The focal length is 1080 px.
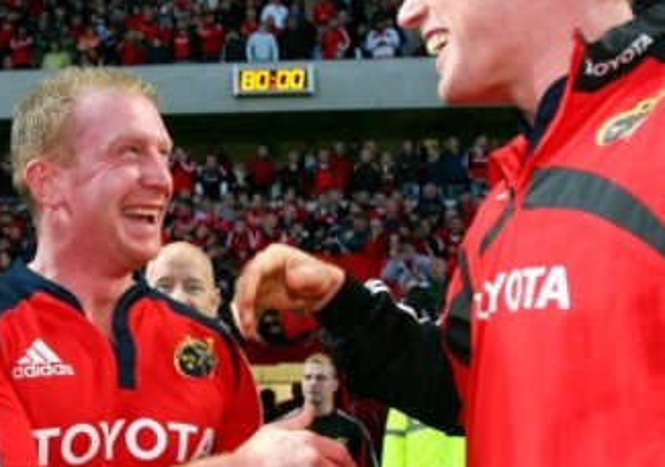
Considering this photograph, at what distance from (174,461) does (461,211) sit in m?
15.6

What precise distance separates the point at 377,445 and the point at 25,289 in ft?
34.0

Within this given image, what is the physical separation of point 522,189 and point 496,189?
25 cm

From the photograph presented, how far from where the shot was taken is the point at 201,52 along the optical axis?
22.9 m

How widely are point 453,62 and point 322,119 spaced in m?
22.2

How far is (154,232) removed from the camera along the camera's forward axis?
7.85ft

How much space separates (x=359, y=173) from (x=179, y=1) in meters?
7.70

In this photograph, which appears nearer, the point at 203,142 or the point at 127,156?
the point at 127,156

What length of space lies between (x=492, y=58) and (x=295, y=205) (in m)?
16.6

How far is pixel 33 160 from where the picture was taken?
2.39 meters

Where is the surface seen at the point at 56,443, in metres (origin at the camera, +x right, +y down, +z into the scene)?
(-0.54, 0.41, 2.07)

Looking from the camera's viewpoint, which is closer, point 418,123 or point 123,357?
point 123,357

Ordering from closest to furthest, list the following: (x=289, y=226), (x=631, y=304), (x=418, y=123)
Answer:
1. (x=631, y=304)
2. (x=289, y=226)
3. (x=418, y=123)

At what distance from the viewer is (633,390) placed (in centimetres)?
151

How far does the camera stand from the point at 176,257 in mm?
4629

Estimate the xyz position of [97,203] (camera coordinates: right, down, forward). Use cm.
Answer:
(-51, -7, 232)

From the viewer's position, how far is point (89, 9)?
24.6 metres

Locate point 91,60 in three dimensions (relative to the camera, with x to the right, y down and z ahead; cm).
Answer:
(-511, -366, 2283)

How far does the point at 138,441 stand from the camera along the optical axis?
2.14 meters

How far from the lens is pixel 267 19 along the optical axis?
23.2 m

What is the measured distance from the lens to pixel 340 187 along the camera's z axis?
2003 cm

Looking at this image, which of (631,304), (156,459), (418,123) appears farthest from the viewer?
(418,123)

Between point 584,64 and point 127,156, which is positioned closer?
point 584,64
